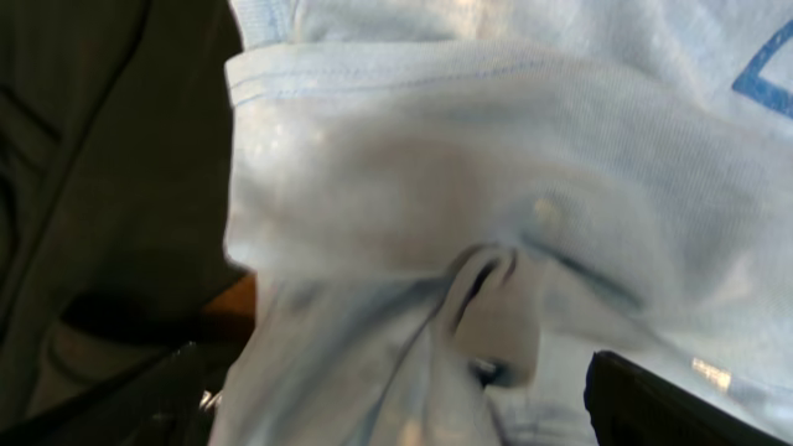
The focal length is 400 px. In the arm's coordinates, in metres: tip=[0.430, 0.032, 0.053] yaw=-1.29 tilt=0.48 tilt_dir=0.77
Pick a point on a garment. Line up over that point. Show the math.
Garment: pixel (563, 130)
Where the gripper would land: (426, 316)
Offset right in the image ≈ 0.043 m
Offset up in the image ≈ 0.063 m
Image right, in the arm's axes = (cos(yaw), sin(yaw)) = (cos(-1.29), sin(-1.29)) = (0.277, -0.961)
Image up, in the arm's axes = (-sin(yaw), cos(yaw)) = (0.961, 0.277)
Move = offset right · image right + offset up · image up = 0.043 · (0.277, -0.961) + 0.063 · (0.961, 0.277) = (0.072, -0.024) m
Target = tip + move = (0.430, 0.032) + (0.072, -0.024) = (0.502, 0.008) m
Distance to move = √(0.072² + (-0.024)²) = 0.076 m
Lined up before the move (within 0.02 m)? 0.076 ≥ 0.02, so no
